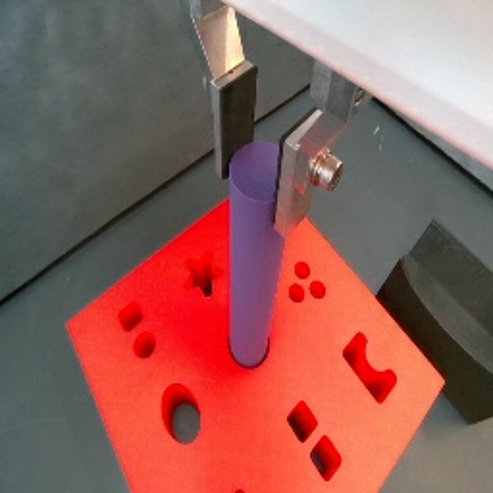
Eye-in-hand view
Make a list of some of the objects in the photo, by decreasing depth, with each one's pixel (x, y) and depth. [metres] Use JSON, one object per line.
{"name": "black curved block", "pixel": [441, 295], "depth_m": 0.327}
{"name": "red board with holes", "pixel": [339, 393], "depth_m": 0.239}

